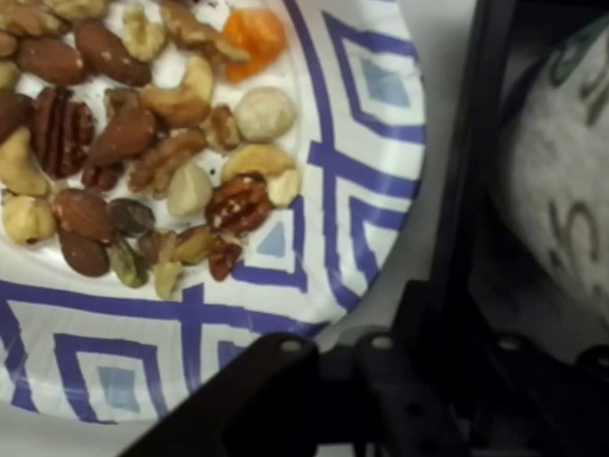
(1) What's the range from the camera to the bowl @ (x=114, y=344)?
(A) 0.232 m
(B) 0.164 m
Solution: B
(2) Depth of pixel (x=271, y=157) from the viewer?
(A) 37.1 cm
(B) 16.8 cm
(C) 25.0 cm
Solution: B
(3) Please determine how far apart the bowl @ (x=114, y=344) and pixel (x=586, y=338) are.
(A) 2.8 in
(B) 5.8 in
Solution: B
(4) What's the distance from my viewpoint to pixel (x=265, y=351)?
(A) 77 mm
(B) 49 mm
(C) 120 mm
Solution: C
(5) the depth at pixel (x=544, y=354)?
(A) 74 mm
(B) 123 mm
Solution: B
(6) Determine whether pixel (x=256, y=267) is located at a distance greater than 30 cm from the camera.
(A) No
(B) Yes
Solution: A
